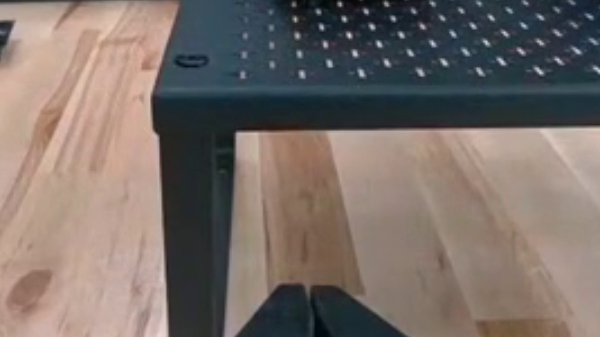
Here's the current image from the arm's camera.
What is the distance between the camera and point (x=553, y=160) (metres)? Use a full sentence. Point (x=553, y=160) has a depth from the camera of 0.437 m.
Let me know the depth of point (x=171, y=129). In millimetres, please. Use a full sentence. From the viewpoint of this photo, point (x=171, y=129) is 188 mm away.
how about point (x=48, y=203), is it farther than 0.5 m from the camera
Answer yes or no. no
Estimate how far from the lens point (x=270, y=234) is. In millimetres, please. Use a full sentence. Point (x=270, y=234) lies at roughly 365 mm from the camera.
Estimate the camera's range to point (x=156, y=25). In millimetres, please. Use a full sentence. The depth of point (x=156, y=25) is 623 mm.
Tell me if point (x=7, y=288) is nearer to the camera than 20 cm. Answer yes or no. no
